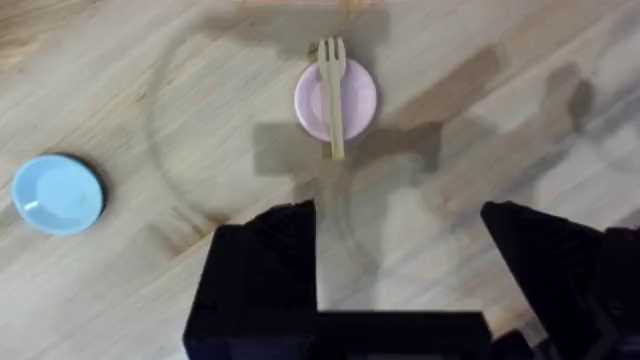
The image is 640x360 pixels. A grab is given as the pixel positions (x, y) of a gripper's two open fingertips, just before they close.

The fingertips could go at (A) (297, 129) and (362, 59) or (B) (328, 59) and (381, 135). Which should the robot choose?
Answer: A

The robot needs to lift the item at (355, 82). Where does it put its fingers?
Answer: [[293, 76], [375, 119]]

